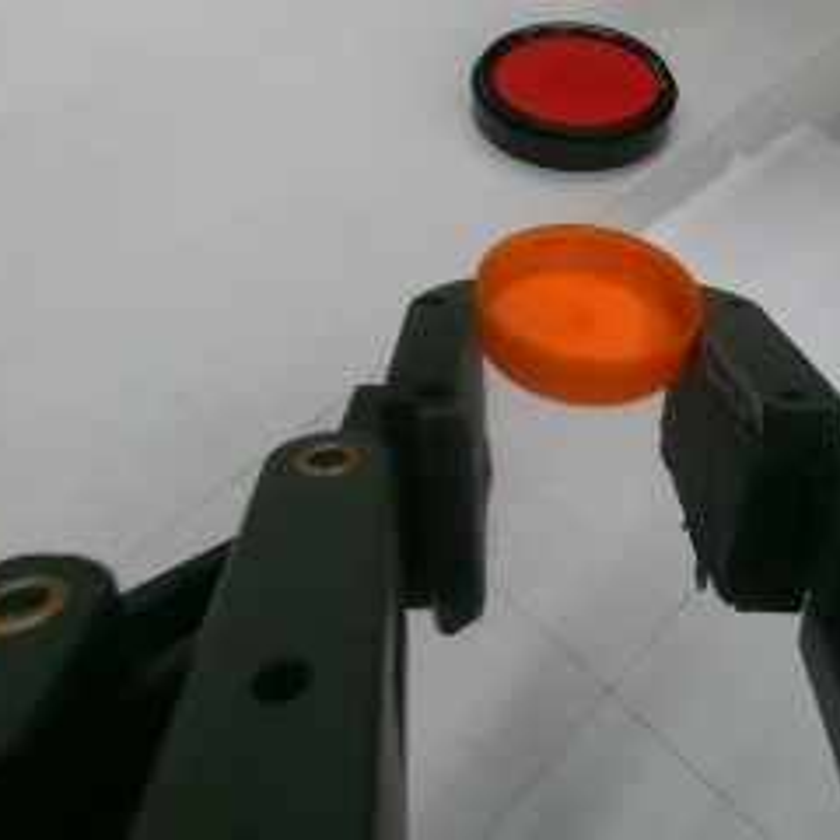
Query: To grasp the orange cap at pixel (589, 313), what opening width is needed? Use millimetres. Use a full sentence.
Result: Side to side, the width of the orange cap at pixel (589, 313) is about 32 mm.
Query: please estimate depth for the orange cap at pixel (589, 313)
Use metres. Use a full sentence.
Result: The z-distance from the camera to the orange cap at pixel (589, 313) is 0.113 m.
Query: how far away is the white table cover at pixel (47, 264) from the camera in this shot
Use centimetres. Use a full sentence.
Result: From the lens, the white table cover at pixel (47, 264) is about 20.9 cm away.
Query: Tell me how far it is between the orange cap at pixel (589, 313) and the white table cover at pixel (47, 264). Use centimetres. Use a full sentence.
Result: The straight-line distance between the orange cap at pixel (589, 313) and the white table cover at pixel (47, 264) is 17.3 cm.
